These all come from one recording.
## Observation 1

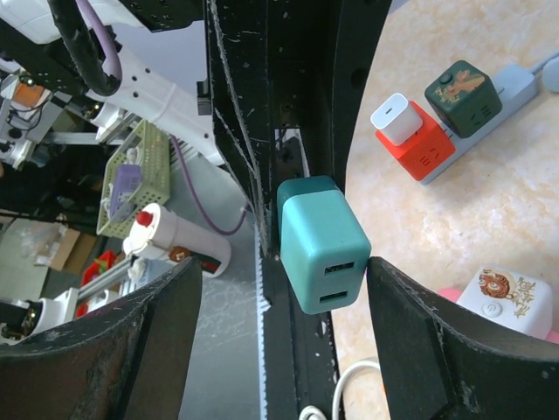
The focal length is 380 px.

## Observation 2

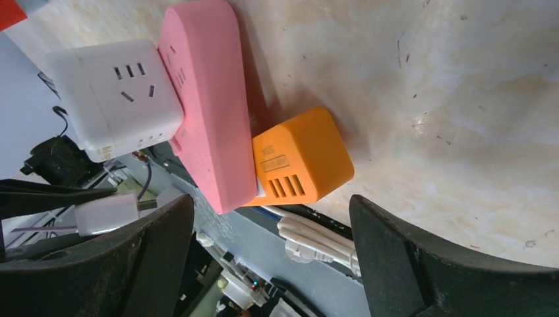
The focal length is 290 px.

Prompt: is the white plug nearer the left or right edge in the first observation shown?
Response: right

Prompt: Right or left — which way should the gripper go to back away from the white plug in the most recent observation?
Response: right

